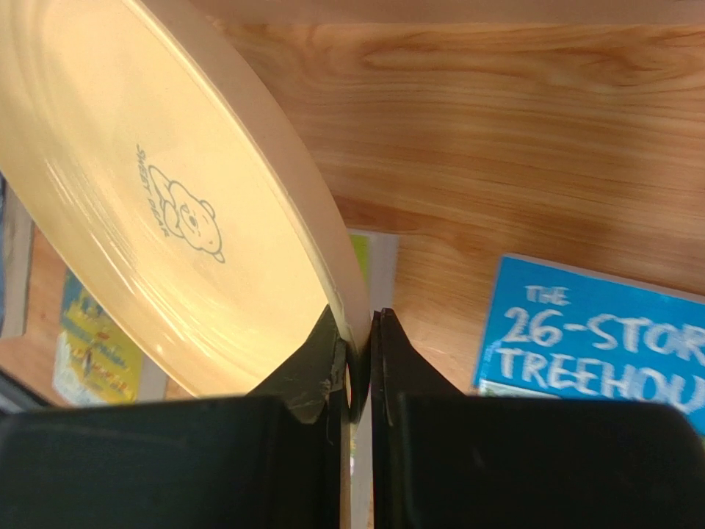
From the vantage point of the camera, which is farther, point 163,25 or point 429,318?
point 429,318

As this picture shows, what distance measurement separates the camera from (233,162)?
13.2cm

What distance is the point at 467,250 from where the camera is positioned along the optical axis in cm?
26.0

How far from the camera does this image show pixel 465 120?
0.837 ft

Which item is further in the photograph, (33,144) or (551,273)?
(551,273)

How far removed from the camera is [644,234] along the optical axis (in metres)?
0.216

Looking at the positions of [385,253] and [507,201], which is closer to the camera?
[507,201]

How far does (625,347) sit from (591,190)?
7.6cm

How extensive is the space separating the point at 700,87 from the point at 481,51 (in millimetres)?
103

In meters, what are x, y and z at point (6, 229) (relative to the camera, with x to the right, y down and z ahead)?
(-0.351, -0.036, 0.486)

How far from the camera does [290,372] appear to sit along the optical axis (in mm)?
94

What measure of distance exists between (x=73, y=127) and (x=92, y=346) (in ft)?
1.013

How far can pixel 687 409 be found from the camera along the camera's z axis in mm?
191

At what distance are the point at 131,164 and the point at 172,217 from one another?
0.076 ft

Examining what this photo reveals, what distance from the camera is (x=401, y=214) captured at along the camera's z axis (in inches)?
10.99

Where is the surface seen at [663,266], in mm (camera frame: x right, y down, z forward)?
(143, 1, 213)

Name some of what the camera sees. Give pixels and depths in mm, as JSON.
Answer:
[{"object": "plate", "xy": [121, 198], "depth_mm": 191}]

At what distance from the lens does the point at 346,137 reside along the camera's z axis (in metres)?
0.294
